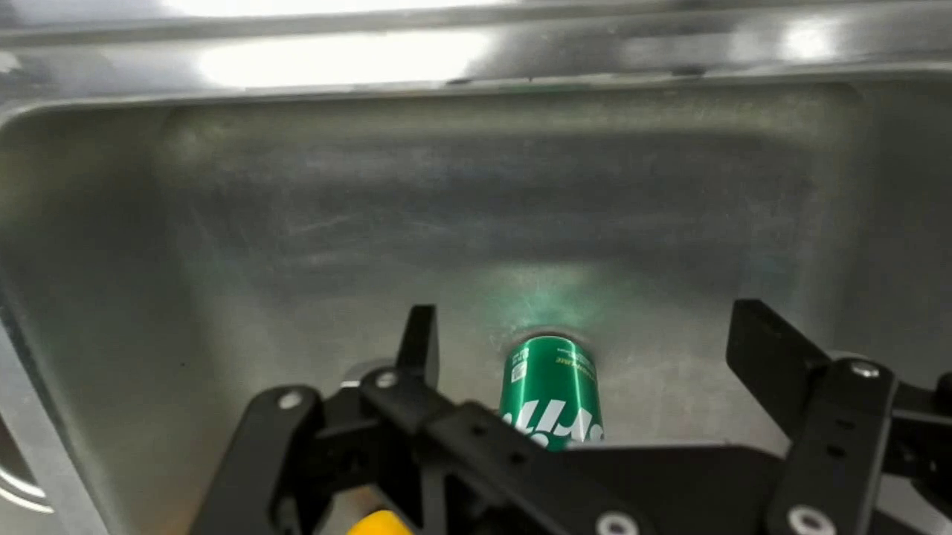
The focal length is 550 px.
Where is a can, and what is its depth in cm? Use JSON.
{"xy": [554, 394], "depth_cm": 26.2}
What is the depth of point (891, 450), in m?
0.114
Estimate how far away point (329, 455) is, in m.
0.113
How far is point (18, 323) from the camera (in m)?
0.210
